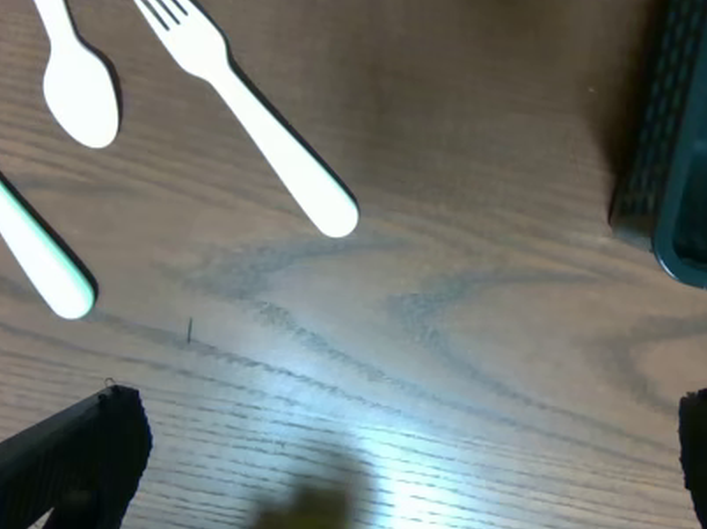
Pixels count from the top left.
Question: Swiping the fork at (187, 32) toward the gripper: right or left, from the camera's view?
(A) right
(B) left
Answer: (A)

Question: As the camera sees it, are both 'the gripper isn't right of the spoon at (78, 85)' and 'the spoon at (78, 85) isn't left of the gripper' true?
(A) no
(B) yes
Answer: (A)

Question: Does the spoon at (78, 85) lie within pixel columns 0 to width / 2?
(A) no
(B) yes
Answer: (B)

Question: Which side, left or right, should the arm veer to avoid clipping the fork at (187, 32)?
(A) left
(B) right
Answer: (B)

